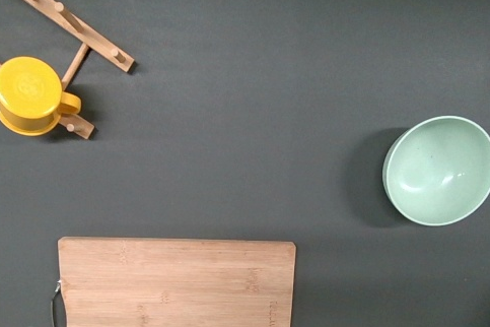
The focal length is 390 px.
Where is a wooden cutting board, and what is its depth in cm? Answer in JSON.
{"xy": [171, 316], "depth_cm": 56.8}
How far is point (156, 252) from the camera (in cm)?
54.8
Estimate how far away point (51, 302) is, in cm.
57.8
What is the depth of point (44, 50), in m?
0.504
